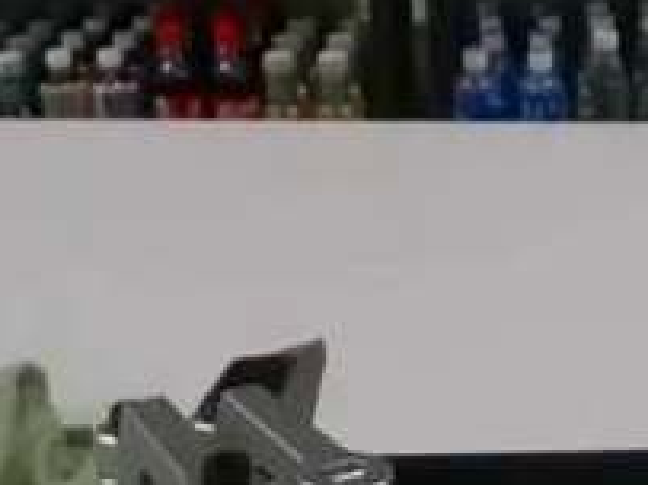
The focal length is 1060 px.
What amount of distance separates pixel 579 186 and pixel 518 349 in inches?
5.48

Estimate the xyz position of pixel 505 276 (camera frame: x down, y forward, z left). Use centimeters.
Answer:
(1.5, 46.4, -8.1)

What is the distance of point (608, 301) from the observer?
43.8 cm

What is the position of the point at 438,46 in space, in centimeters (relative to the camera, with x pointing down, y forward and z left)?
(-23.5, 125.2, -13.9)

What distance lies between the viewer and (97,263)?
509 mm

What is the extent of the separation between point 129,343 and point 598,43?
3.113 feet

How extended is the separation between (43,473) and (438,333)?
0.501 ft

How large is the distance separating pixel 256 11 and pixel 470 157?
3.103ft

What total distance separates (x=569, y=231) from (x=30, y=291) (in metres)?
0.241

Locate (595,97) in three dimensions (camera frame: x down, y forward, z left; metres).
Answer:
(-0.181, 1.284, -0.340)

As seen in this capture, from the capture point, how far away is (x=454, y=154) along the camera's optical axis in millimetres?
567

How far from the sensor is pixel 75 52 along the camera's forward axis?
143.9 cm

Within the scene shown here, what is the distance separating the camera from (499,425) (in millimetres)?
380

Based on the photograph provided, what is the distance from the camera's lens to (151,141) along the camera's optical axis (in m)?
0.617

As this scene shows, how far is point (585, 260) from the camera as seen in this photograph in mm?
467

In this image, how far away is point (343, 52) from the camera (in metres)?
1.357

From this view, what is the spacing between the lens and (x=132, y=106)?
142.3 centimetres
